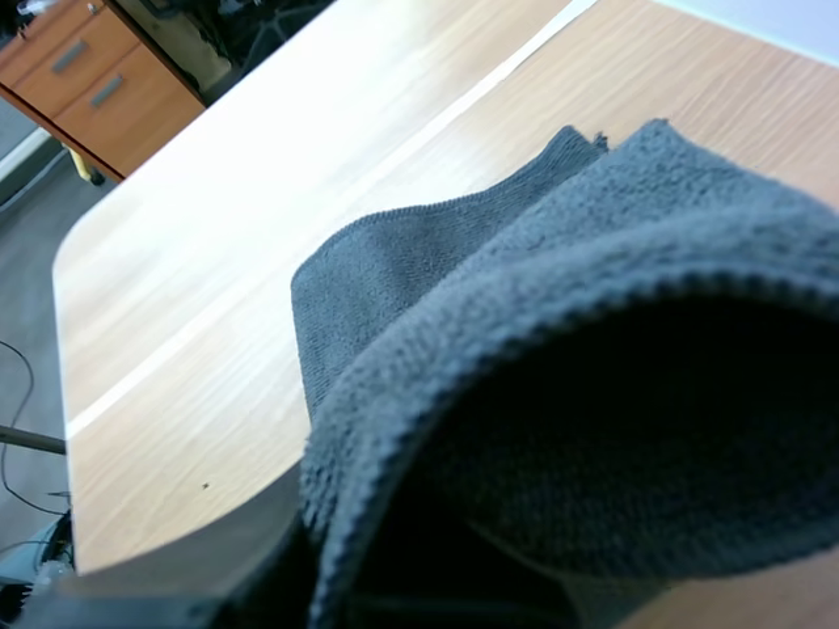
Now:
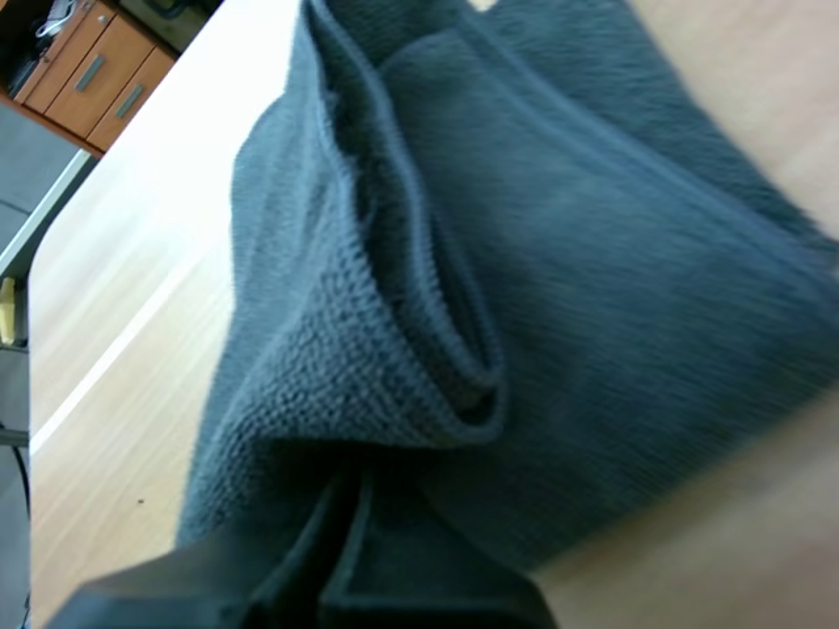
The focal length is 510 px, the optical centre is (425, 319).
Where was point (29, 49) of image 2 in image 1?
[6, 22]
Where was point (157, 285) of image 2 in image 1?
[216, 296]
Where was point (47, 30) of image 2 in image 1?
[29, 8]
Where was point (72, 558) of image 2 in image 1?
[128, 533]
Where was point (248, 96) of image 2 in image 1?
[313, 143]
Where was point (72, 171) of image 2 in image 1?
[30, 145]
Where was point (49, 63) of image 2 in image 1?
[26, 40]
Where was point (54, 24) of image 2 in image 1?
[37, 3]
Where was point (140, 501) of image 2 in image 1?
[205, 485]
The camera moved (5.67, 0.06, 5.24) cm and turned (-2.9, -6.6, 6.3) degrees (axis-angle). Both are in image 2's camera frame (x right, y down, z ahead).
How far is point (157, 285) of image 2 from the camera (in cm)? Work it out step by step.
In image 1: (216, 296)
Lens distortion: small
Without the rotation = (216, 296) rotated by (2.9, 6.6, -6.3) degrees = (279, 291)
Disparity in x = 279 - 157 = 122 px
Pixels from centre = 279 - 425 = -146 px
Depth = (focal length · move right - pixels from centre · move ahead) / disparity = (510 · 5.67 - (-146) · 5.24) / 122 = (2891.7 - (-765.04)) / 122 = 3656.74 / 122 = 30.0 cm
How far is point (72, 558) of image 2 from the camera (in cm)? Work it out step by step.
In image 1: (128, 533)
Lens distortion: small
Without the rotation = (128, 533) rotated by (2.9, 6.6, -6.3) degrees = (228, 518)
Disparity in x = 228 - 72 = 156 px
Pixels from centre = 228 - 425 = -197 px
Depth = (focal length · move right - pixels from centre · move ahead) / disparity = (510 · 5.67 - (-197) · 5.24) / 156 = (2891.7 - (-1032.28)) / 156 = 3923.98 / 156 = 25.2 cm
